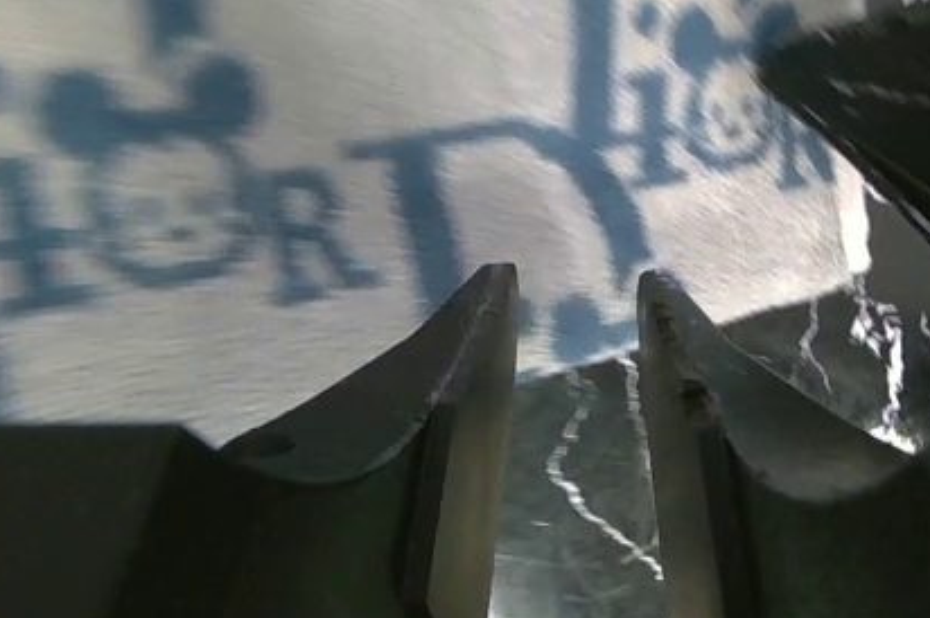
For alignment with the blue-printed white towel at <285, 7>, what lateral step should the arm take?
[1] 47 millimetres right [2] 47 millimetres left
[2]
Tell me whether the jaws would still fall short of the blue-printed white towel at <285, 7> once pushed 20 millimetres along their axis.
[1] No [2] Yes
[2]
